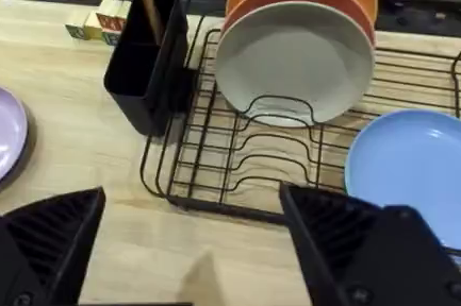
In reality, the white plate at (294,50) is 172 mm wide.
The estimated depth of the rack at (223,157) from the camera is 505 mm.
